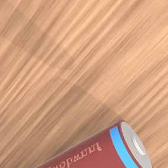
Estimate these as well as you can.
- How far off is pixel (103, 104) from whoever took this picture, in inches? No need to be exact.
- Close to 5 inches.
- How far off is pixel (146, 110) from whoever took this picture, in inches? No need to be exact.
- Close to 5 inches.
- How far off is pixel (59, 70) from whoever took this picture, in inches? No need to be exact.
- Close to 5 inches.
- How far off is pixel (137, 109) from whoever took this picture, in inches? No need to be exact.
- Close to 5 inches.
